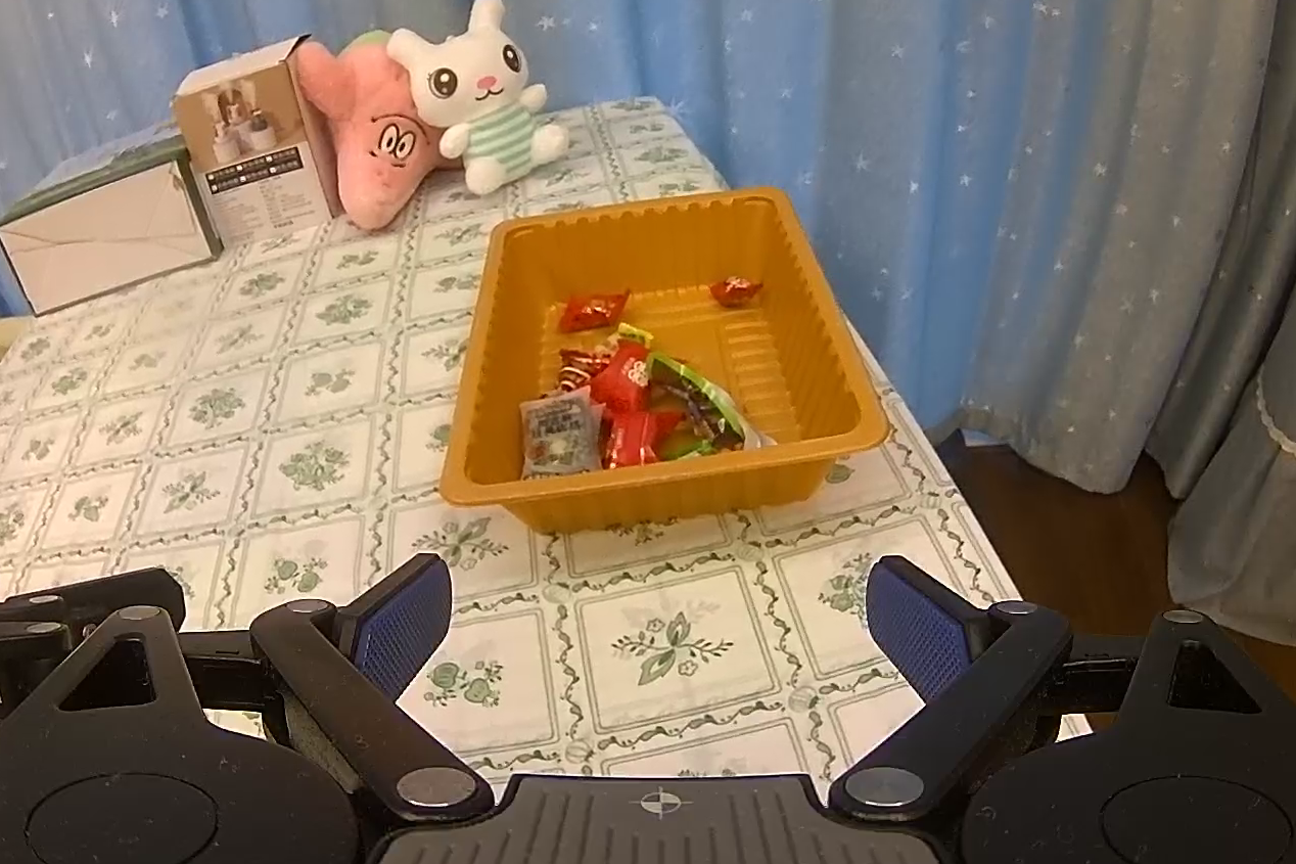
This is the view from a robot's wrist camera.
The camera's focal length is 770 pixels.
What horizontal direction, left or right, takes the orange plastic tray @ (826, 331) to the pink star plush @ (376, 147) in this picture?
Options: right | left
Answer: left
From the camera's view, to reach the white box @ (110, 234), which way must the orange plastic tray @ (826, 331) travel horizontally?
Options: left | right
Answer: left
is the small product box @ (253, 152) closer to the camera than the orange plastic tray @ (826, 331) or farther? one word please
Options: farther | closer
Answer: farther
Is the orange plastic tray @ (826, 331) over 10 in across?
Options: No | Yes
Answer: No
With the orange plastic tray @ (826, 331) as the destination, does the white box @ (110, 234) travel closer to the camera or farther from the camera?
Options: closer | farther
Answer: closer
